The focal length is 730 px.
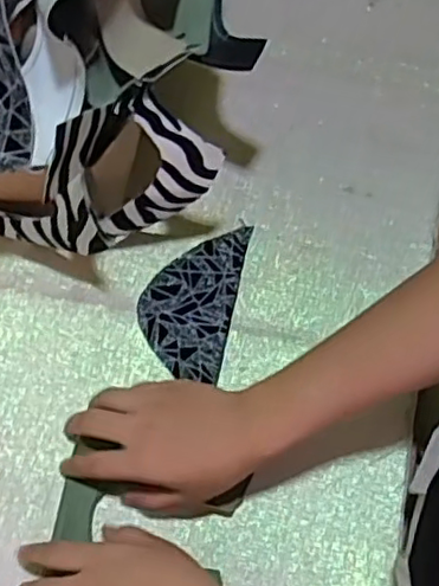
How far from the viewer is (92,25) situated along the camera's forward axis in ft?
1.506

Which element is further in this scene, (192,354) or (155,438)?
(192,354)

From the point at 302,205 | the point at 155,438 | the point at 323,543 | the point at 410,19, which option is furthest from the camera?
the point at 410,19

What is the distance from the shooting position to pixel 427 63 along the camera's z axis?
0.639m

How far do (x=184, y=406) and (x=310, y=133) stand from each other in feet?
0.896

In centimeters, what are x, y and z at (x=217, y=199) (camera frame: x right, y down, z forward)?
(-0.2, -7.6, 59.6)

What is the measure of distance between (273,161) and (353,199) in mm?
73

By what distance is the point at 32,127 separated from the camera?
0.468m

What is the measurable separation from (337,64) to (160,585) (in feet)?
1.484

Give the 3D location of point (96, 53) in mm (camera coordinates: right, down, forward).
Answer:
(-79, -154, 471)

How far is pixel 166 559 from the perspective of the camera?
451 mm

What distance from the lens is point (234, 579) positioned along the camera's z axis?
504 millimetres

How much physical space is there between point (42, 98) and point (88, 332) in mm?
176

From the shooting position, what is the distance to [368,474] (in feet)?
1.737

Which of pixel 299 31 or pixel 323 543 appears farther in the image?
pixel 299 31

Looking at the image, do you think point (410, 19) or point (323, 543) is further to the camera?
point (410, 19)

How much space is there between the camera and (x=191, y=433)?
46.4cm

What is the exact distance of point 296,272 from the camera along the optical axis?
22.80 inches

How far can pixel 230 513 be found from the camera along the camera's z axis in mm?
517

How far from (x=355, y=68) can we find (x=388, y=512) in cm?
37.5

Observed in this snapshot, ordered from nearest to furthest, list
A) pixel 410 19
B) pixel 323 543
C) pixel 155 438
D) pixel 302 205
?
pixel 155 438 → pixel 323 543 → pixel 302 205 → pixel 410 19

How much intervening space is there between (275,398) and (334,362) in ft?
0.148

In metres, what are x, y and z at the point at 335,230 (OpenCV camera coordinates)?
(0.094, -0.051, 0.590)
